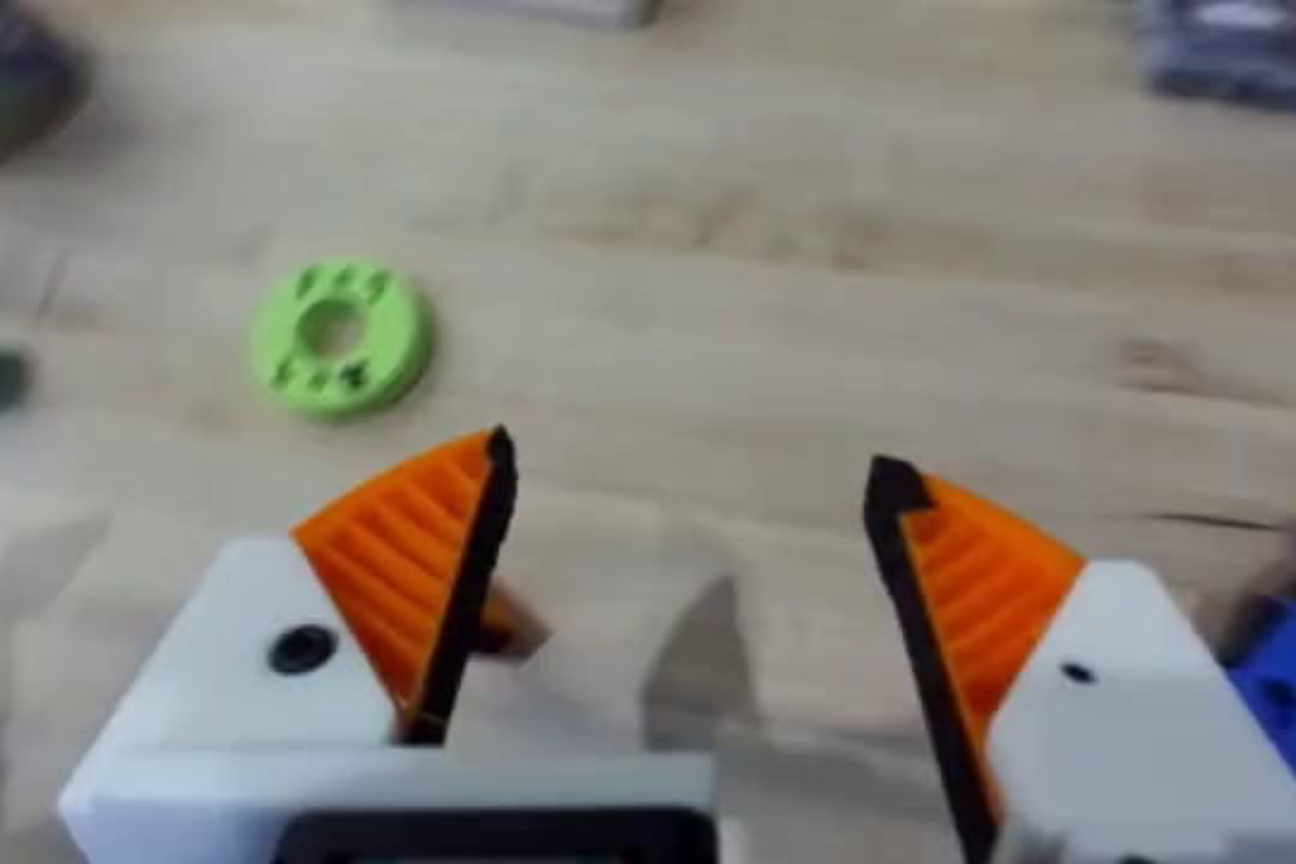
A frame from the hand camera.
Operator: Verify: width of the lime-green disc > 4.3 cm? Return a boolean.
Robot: true
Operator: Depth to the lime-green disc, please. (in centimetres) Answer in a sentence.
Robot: The lime-green disc lies at roughly 45.8 cm from the camera.
